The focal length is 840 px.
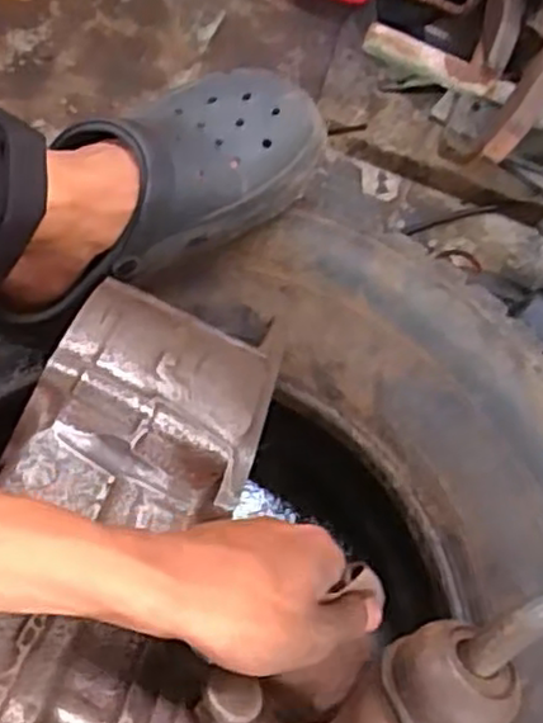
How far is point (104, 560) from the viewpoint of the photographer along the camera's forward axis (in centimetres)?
32.2

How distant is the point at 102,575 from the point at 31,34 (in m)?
0.751

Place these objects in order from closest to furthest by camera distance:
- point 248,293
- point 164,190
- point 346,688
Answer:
point 346,688
point 164,190
point 248,293

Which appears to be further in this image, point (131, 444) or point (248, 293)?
point (248, 293)

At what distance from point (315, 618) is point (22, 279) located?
0.944 ft

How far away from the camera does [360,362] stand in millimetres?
628

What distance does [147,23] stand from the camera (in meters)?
0.914

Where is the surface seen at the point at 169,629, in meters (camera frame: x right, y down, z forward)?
(-0.042, 0.107, 0.333)

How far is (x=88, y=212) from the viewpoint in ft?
1.644

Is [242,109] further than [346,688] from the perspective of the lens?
Yes

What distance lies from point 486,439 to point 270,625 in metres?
0.297

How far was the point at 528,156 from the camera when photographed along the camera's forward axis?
91.8 centimetres

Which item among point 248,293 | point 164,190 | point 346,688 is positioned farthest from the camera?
point 248,293

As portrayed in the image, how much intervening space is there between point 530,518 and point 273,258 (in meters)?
0.254

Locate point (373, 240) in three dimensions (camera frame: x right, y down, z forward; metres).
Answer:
(0.074, -0.091, 0.647)

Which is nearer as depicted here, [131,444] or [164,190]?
[131,444]

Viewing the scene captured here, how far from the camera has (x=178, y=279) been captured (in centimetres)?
62.5

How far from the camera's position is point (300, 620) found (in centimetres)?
35.4

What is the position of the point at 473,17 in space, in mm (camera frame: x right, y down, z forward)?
(206, -359, 915)

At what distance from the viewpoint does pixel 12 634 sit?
37.9 centimetres

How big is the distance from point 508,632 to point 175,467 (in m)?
0.187

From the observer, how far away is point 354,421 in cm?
62.4

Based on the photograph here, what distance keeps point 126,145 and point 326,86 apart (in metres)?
0.452
